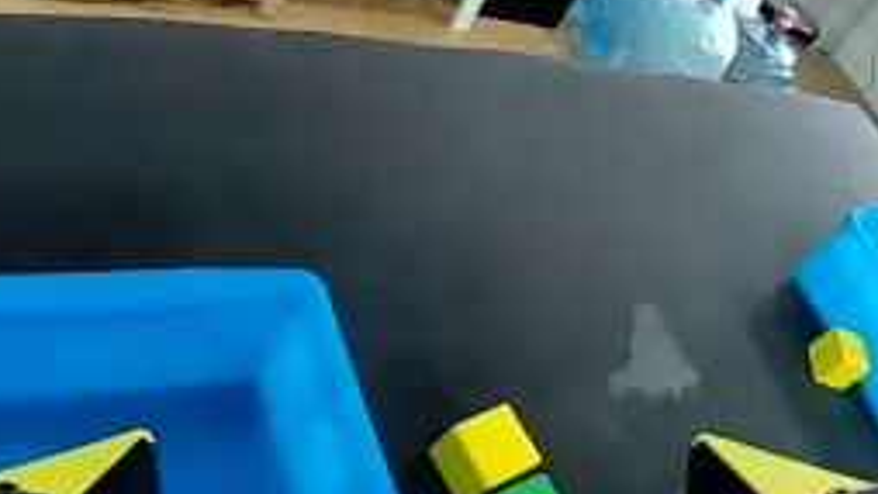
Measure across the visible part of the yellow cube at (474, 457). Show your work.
Actual size: about 3.9 cm
Endpoints: (443, 475), (525, 430)
Size in pixels = sqrt((525 - 443)^2 + (475 - 430)^2) = 94 px
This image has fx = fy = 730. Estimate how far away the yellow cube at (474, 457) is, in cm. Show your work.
Depth = focal length * actual size / size in pixels = 730 * 3.9 / 94 = 30.3 cm
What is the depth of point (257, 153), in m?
0.378
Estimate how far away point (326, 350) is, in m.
0.242
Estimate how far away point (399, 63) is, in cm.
47.9
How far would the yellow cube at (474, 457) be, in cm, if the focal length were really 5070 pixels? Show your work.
Depth = focal length * actual size / size in pixels = 5070 * 3.9 / 94 = 210.4 cm
